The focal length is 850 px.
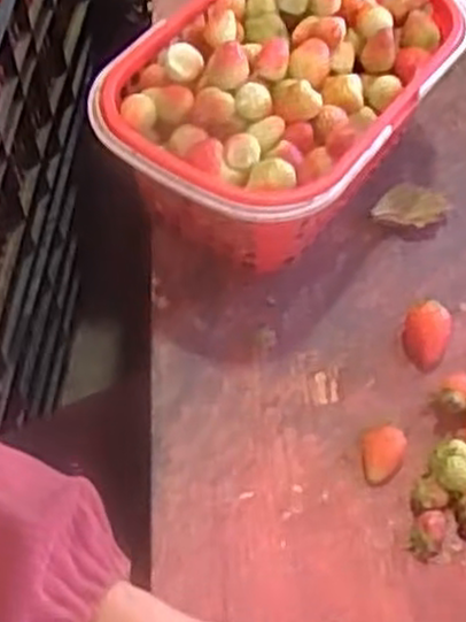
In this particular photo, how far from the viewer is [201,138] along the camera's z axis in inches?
19.59

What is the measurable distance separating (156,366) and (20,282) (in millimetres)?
263

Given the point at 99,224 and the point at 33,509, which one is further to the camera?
the point at 99,224

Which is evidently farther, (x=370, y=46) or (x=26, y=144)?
(x=26, y=144)

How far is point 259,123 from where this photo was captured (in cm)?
50.3

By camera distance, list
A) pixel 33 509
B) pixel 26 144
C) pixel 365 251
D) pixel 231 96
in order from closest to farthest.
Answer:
pixel 33 509, pixel 231 96, pixel 365 251, pixel 26 144

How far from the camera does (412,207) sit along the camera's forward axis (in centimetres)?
57.7

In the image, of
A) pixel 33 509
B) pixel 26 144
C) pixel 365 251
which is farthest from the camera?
pixel 26 144

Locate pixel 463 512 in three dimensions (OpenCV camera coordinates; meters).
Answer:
(0.119, 0.104, 0.464)

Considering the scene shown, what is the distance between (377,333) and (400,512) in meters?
0.111

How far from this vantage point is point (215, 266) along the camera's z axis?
56.0 cm

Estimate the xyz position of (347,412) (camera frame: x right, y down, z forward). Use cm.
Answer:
(6.5, 5.8, 50.7)

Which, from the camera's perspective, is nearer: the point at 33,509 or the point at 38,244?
the point at 33,509

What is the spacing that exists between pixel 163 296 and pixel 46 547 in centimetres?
23.4

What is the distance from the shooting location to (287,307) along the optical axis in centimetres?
54.3

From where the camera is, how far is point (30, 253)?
0.759 metres

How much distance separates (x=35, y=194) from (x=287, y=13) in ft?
1.024

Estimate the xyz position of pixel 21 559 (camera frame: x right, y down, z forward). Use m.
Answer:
(-0.082, 0.096, 0.331)

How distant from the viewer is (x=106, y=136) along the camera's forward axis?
0.500 metres

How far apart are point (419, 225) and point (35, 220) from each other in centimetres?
36.0

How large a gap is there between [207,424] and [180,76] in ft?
0.695

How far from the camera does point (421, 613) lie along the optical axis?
0.448 meters

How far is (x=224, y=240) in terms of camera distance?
540 mm
